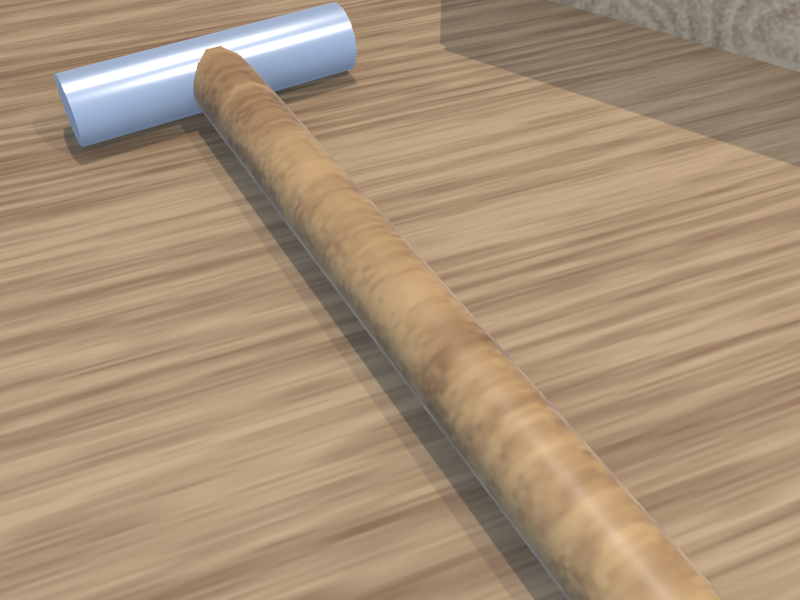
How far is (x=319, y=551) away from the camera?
0.196 m

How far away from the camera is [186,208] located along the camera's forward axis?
0.938ft

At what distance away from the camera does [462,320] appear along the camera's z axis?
0.214m

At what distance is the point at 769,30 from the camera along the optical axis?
34.5cm

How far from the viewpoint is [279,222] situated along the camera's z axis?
281 millimetres

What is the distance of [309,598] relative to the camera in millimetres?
188

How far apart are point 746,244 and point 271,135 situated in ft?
0.514

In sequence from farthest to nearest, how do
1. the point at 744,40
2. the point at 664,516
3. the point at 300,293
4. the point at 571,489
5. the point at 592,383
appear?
the point at 744,40
the point at 300,293
the point at 592,383
the point at 664,516
the point at 571,489

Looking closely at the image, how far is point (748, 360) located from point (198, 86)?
20.6 centimetres

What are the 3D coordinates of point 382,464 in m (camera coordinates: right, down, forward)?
(-0.004, 0.041, 0.213)

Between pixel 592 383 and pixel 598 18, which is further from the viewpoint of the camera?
pixel 598 18

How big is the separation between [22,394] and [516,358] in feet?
0.445

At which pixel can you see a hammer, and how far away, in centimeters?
(394,294), 22.2 centimeters

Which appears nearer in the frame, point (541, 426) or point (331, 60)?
point (541, 426)

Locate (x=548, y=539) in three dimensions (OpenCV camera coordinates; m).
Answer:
(0.031, 0.050, 0.178)

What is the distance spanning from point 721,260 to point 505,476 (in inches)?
4.82

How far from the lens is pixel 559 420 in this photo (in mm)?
194

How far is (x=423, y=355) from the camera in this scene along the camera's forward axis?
210 millimetres
